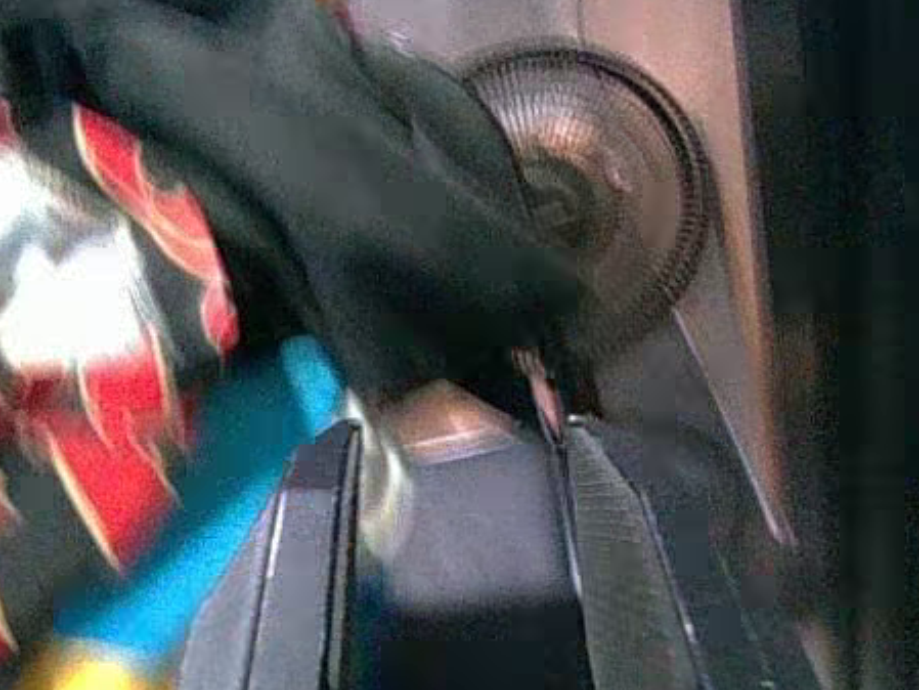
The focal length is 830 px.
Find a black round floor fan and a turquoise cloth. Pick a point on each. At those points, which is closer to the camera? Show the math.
Black round floor fan: pixel (606, 146), depth ≈ 78.5 cm
Turquoise cloth: pixel (273, 406), depth ≈ 21.5 cm
Compare the depths: 21.5 < 78.5
Closer to the camera: turquoise cloth
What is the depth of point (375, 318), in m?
0.228
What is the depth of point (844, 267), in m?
0.318
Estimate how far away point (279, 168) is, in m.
0.226
